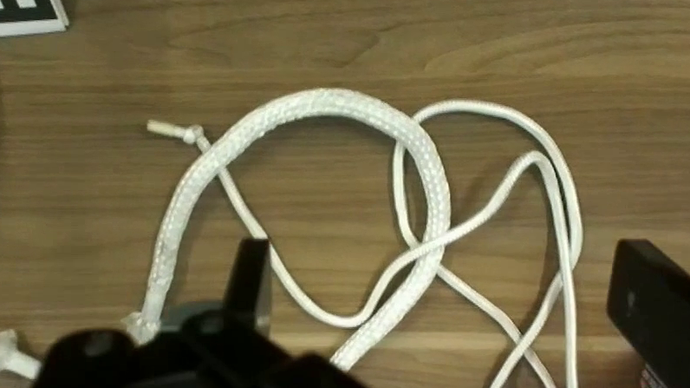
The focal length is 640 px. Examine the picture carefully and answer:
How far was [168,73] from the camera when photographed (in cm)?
34.5

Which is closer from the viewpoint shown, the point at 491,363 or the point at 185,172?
the point at 185,172

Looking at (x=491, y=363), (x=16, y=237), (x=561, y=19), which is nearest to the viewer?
(x=561, y=19)

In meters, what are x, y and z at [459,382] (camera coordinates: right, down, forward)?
(0.076, 0.126, 0.432)

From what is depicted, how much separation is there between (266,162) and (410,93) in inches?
3.62

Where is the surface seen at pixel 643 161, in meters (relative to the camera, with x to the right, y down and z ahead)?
(0.175, -0.019, 0.379)

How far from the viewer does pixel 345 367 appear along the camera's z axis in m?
0.41

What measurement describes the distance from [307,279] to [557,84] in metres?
0.19

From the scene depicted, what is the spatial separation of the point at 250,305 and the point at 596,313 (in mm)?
348

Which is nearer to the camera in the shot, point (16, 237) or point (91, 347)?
point (91, 347)

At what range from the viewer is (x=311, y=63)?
34.7 cm

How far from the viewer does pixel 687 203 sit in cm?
39.1

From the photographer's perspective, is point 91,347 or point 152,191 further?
point 152,191

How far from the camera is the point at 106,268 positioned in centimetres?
38.9

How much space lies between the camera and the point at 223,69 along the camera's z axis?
346 mm

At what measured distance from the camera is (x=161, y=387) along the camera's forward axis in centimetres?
11.0

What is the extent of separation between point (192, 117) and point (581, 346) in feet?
0.95

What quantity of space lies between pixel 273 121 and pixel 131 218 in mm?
109

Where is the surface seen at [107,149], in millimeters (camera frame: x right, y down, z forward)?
(-136, -25, 360)

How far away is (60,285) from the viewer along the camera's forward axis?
0.39 meters

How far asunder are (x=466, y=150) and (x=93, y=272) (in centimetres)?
23.9

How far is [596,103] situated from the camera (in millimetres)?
364

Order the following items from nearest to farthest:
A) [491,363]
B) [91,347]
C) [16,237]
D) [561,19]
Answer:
1. [91,347]
2. [561,19]
3. [16,237]
4. [491,363]
